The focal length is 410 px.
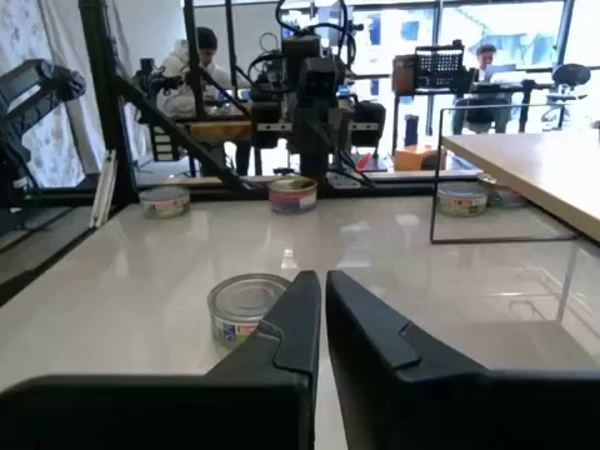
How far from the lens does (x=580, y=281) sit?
46.0cm

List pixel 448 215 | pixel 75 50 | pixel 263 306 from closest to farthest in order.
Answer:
pixel 263 306 → pixel 448 215 → pixel 75 50

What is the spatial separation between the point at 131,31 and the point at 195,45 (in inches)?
78.46

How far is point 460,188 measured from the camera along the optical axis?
0.692m

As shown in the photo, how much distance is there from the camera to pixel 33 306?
44.7 centimetres

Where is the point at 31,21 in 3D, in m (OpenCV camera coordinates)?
(-2.068, -1.567, 3.087)

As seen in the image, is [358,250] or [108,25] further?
[108,25]

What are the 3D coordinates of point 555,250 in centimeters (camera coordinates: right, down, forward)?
(33.2, 3.3, 53.6)

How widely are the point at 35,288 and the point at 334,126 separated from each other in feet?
1.403

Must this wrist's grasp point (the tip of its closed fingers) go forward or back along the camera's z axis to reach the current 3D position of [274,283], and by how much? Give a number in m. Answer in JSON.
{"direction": "forward", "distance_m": 0.291}

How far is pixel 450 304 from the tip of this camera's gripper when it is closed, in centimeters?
35.5

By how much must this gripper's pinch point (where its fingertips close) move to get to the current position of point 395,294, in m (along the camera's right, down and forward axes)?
(0.095, 0.057, 0.339)

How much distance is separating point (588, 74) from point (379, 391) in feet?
17.560

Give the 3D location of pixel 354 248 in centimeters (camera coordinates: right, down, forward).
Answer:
(7.4, 3.2, 56.5)

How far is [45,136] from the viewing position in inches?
133.00

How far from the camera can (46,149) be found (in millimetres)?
3390

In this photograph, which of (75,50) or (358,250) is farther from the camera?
(75,50)

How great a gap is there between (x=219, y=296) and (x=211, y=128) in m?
1.783

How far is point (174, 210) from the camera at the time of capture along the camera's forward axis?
70.3cm

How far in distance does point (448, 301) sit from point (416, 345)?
15.48 inches

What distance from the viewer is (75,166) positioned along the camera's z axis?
3.751 meters

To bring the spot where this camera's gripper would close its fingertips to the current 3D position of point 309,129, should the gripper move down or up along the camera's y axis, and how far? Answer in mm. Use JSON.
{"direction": "up", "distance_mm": 145}

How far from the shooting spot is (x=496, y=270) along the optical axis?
490 millimetres

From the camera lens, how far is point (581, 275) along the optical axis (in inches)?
18.57

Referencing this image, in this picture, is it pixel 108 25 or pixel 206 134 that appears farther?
pixel 206 134

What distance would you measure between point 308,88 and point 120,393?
557mm

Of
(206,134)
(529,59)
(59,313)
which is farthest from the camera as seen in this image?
(529,59)
